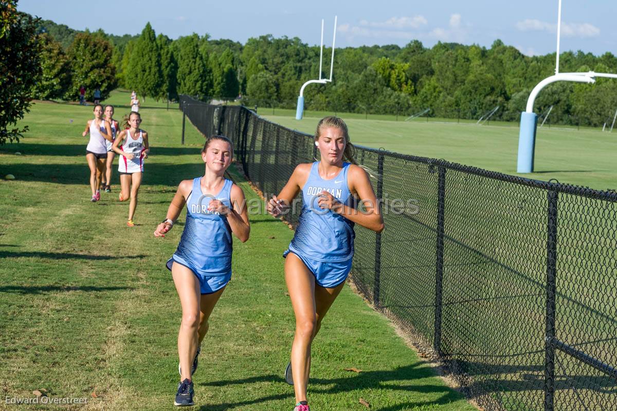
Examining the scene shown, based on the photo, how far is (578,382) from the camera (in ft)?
16.5

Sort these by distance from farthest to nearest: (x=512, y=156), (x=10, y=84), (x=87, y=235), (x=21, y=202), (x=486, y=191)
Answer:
(x=512, y=156) > (x=10, y=84) > (x=21, y=202) > (x=87, y=235) > (x=486, y=191)

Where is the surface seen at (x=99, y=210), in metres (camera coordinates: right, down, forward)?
(-4.08, 0.09, 14.70)

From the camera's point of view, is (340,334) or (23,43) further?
(23,43)

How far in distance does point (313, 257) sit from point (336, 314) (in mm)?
3229

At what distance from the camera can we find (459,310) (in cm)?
657

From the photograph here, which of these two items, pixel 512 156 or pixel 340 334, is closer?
pixel 340 334

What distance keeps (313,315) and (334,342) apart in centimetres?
221

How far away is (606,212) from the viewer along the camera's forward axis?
14.2 m

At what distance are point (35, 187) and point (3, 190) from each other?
1097 millimetres

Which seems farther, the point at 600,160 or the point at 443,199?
the point at 600,160

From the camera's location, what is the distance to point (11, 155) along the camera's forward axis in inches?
967

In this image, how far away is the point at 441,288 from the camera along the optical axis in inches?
269

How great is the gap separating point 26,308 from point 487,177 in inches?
186

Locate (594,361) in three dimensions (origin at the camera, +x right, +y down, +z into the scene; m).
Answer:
(1.60, 0.87, 4.21)

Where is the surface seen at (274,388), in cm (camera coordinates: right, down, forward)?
(-27, 142, 584)

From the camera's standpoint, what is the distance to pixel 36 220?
12.9 meters

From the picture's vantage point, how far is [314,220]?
17.0ft

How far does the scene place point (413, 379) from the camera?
6.29 metres

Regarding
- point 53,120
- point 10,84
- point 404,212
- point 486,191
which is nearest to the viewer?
point 486,191

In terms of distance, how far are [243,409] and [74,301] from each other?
3.28 meters

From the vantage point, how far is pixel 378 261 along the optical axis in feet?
28.4

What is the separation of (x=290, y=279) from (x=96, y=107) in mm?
10692
